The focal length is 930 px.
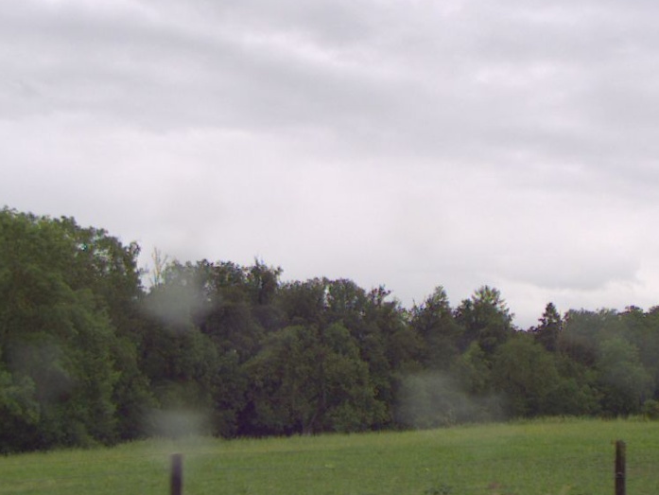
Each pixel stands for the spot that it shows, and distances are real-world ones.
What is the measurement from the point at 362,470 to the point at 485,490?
4.29 meters

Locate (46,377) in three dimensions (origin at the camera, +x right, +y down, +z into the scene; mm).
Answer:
(-22594, 9880, 72758)

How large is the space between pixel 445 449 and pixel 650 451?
581 cm

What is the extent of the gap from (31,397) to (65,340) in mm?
7438

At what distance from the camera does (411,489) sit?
53.1 ft

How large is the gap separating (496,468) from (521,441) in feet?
27.3

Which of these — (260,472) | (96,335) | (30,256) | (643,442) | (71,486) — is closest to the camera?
(71,486)

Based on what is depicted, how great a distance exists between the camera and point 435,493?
15590mm

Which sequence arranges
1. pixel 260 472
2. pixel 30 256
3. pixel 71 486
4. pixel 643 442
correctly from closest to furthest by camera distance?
1. pixel 71 486
2. pixel 260 472
3. pixel 643 442
4. pixel 30 256

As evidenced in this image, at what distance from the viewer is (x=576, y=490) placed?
1616 cm

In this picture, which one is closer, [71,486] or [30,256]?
[71,486]

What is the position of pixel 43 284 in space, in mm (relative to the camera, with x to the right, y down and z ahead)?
(-20575, 2548, 66022)

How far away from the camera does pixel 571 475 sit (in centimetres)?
1848

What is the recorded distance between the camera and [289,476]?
18.6 m

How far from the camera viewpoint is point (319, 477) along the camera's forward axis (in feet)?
59.8

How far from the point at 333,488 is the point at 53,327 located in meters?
56.6

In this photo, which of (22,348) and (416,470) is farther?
(22,348)

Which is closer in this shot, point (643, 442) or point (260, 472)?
point (260, 472)

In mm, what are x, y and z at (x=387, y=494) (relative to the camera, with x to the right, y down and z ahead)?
(983, 4046, 15604)

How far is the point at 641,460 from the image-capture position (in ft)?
78.4

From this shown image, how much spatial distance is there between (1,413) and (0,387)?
11.2 metres

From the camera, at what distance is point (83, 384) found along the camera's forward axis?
239 ft

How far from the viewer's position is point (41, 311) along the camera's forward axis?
225ft
